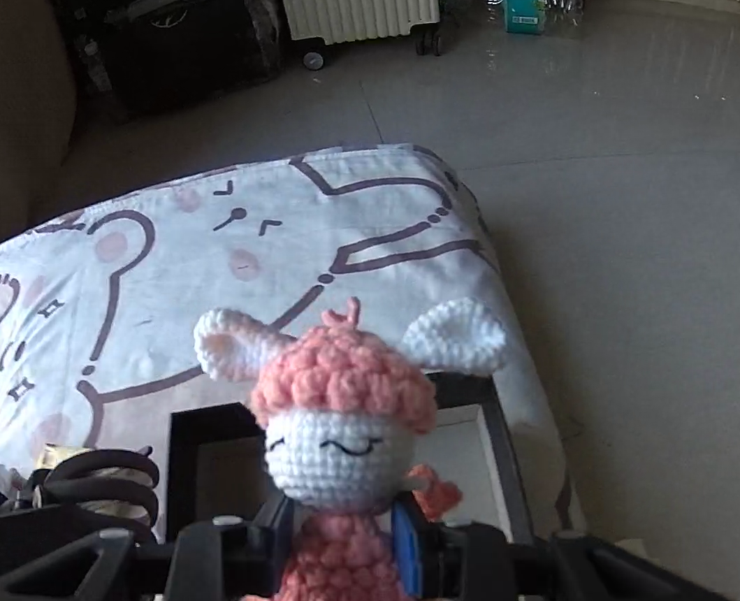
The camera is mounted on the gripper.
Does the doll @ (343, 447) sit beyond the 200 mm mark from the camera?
no
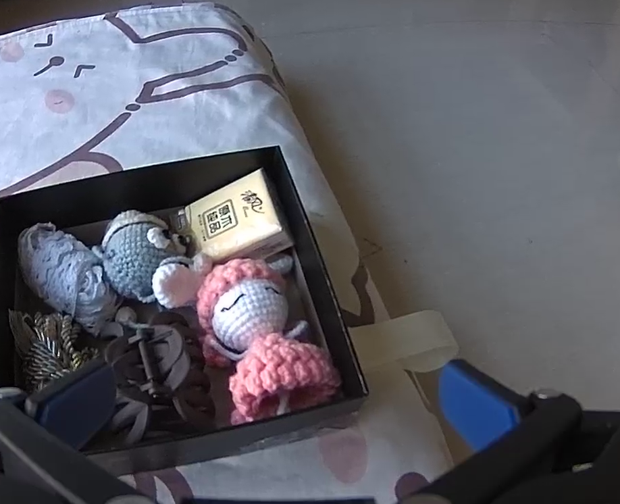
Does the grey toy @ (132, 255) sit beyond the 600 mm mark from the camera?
no
